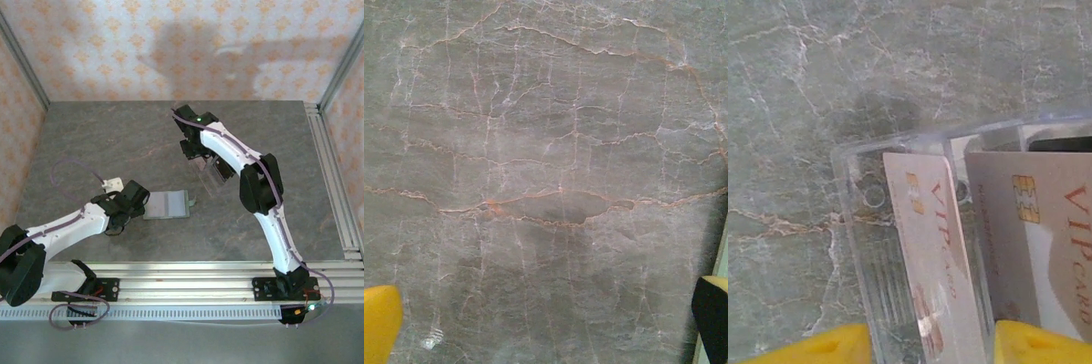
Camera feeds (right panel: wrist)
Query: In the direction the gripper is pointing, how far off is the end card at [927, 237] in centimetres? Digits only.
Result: 2.7
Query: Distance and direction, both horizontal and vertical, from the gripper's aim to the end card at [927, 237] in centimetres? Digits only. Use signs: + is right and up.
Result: (-0.1, 0.9)
